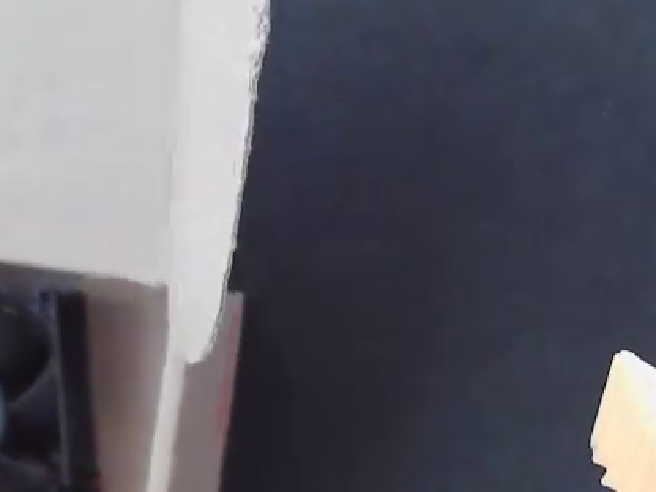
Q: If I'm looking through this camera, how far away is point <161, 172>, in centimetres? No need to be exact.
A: Somewhere near 23 cm.
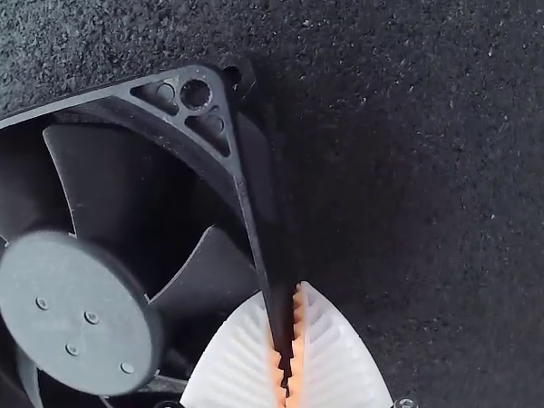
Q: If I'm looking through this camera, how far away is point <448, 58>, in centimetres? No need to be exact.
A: Somewhere near 10 cm.
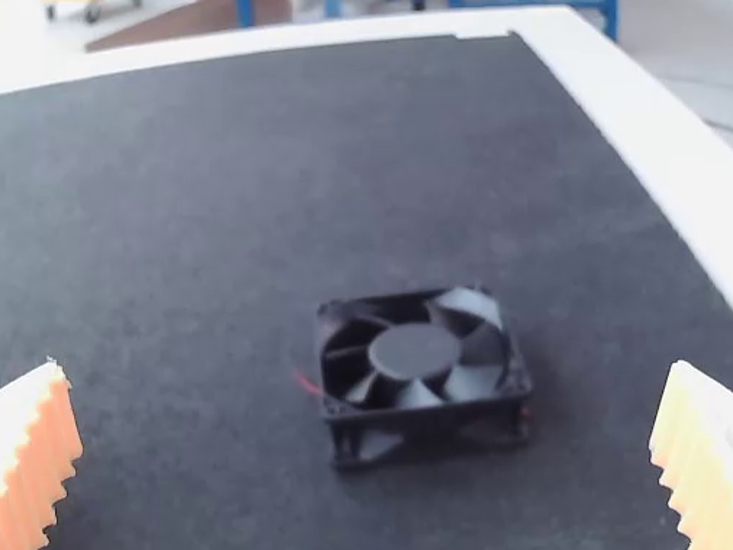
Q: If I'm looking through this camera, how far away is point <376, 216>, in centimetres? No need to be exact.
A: Somewhere near 56 cm.
